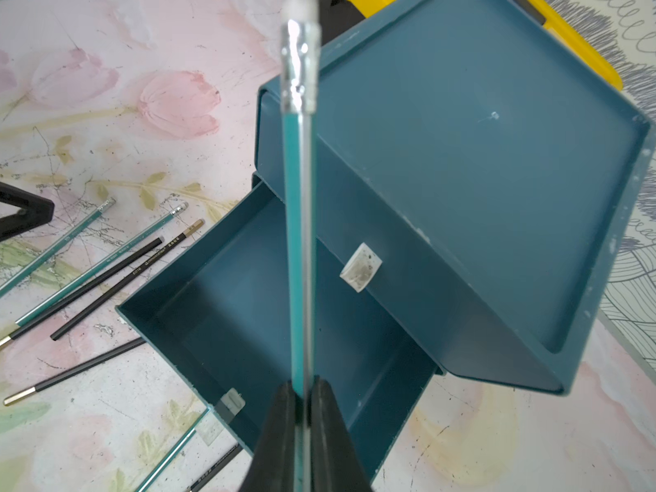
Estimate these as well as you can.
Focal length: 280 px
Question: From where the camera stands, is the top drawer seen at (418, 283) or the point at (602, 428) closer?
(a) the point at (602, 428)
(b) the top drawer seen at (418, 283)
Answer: b

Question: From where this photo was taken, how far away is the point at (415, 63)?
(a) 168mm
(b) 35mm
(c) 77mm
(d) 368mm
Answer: a

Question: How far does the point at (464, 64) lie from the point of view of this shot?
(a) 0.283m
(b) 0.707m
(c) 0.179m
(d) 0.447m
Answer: c

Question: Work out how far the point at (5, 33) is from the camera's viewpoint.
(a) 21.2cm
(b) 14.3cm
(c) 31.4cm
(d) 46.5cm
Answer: c

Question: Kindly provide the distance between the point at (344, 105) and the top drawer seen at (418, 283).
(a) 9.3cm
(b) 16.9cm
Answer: a

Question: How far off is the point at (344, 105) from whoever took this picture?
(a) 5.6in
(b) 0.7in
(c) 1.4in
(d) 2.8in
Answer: a

